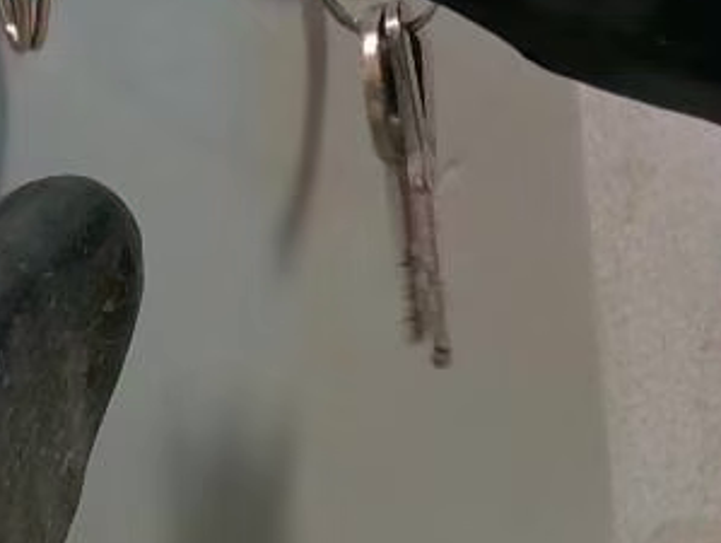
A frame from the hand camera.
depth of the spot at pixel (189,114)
Approximately 6.9 inches.
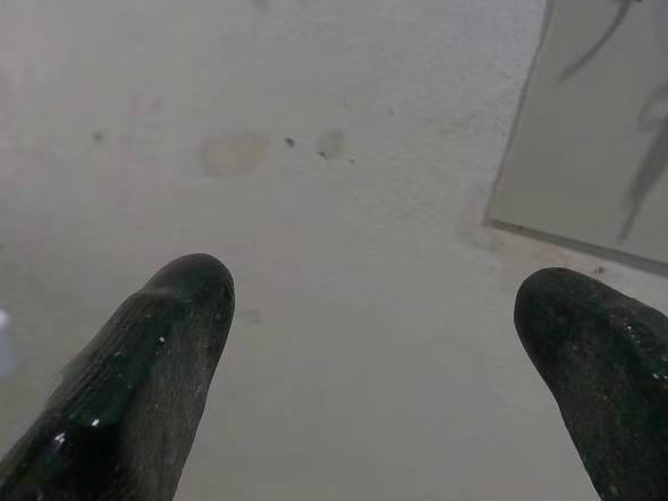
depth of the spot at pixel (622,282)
Approximately 13.2 inches.
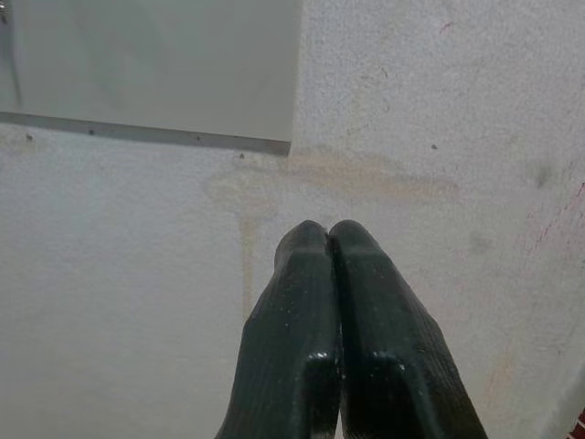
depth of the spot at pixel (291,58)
Approximately 9.2 inches.
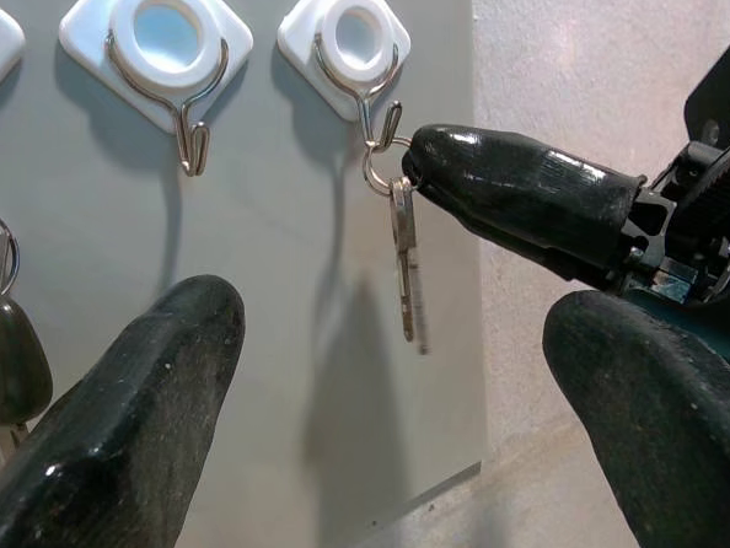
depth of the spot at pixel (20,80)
Approximately 4.8 inches.
